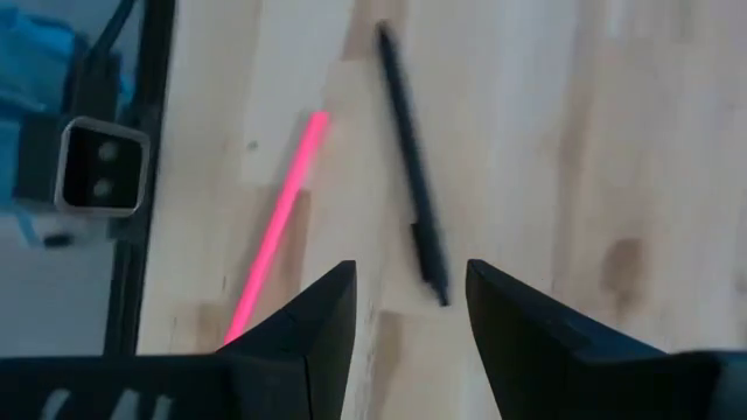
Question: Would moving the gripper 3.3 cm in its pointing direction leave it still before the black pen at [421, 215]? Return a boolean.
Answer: true

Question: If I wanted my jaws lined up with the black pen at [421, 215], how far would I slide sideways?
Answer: 0.9 cm to the right

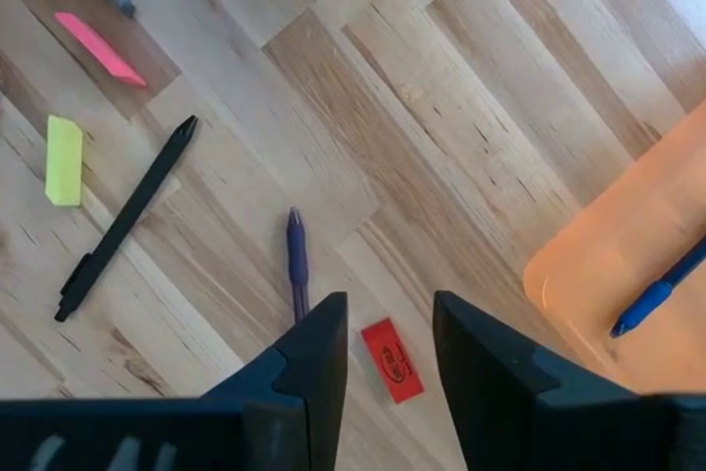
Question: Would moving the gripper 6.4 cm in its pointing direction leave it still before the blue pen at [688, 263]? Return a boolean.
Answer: true

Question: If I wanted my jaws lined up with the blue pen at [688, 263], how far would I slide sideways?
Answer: 19.6 cm to the right

